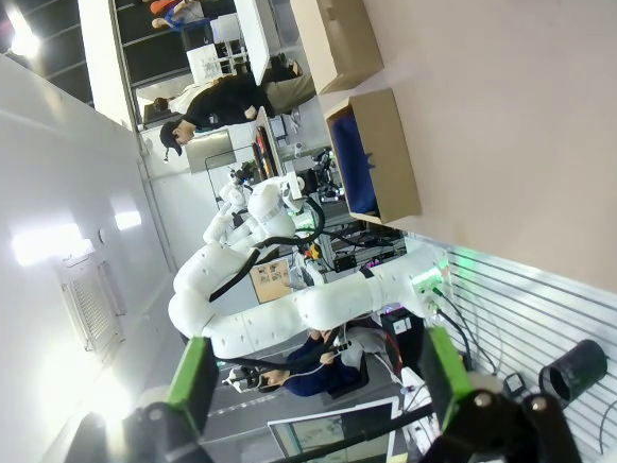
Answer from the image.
the surface at (x=50, y=244) distance from viewpoint ... 8 feet
the surface at (x=141, y=286) depth from viewpoint ... 13 feet
farther object (the surface at (x=58, y=295) | the surface at (x=314, y=175)) ... the surface at (x=58, y=295)
the surface at (x=51, y=395) depth (from camera) ... 6 feet
farther from viewpoint the surface at (x=485, y=268) vs the surface at (x=56, y=230) ... the surface at (x=56, y=230)
